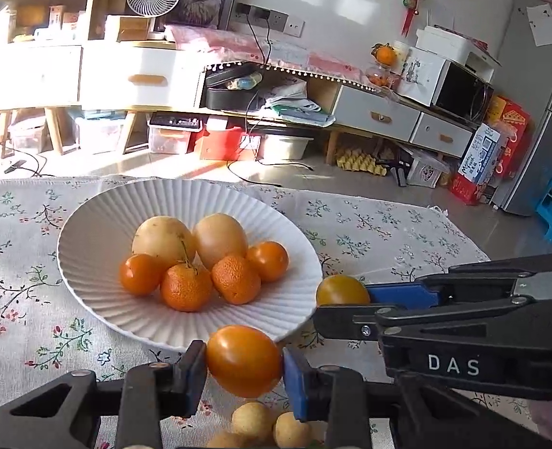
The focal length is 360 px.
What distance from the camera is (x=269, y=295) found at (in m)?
0.21

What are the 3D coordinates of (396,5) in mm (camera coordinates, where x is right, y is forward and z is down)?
(477, 1135, -855)

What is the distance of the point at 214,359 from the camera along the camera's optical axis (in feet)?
0.37

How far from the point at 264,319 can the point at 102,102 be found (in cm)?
82.4

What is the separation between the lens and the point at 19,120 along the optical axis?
74.8cm

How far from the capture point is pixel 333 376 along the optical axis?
0.295 ft

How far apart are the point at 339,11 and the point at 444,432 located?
131.8cm

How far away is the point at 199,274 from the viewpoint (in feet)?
0.63

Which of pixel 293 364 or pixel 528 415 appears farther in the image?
pixel 528 415

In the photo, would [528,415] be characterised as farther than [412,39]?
No

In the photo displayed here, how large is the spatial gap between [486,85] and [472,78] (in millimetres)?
109

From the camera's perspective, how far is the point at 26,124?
75.6 cm

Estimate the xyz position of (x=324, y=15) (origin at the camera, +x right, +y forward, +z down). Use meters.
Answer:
(0.181, 1.082, -0.728)

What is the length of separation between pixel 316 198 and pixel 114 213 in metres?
0.22

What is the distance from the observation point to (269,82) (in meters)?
0.97

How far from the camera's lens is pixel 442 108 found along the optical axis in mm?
1215

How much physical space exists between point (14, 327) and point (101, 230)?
0.09 metres

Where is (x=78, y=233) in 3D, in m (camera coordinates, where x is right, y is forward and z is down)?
(-0.120, 0.196, 0.003)

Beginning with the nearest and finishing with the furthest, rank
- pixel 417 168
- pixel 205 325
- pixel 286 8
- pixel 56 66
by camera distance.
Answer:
pixel 205 325 < pixel 56 66 < pixel 286 8 < pixel 417 168

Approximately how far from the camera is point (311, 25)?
1088 mm

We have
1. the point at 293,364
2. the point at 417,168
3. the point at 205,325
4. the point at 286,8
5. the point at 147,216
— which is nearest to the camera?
the point at 293,364

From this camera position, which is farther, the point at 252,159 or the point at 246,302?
the point at 252,159

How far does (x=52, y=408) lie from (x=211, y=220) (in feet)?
0.54
